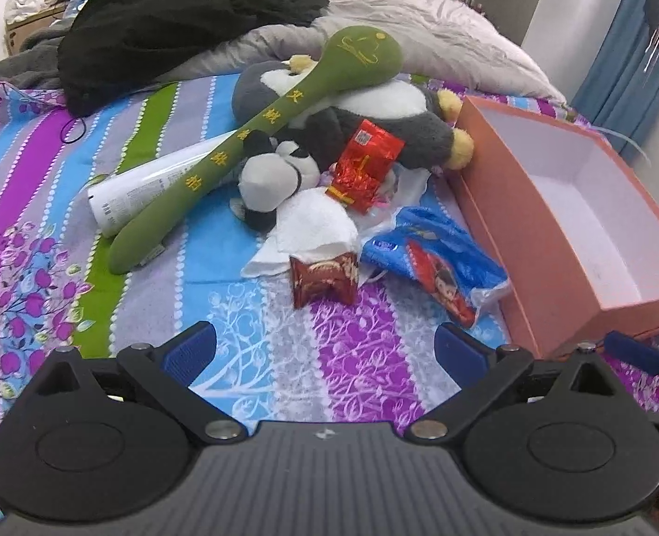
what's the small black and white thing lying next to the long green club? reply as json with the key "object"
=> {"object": "panda plush"}
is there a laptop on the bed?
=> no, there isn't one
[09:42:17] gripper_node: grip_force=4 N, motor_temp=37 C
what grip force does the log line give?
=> the log gives a grip force of 4 N.
How far would I have to move to get from the blue plastic bag at (439, 259) to the red foil packet at (362, 163) in a straight line? In cm, please. Return JSON.
=> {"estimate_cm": 14.3}
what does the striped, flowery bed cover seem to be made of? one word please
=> fabric
Camera-to-red foil packet at (362, 163) range? In cm, please. Return JSON.
=> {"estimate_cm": 38.7}
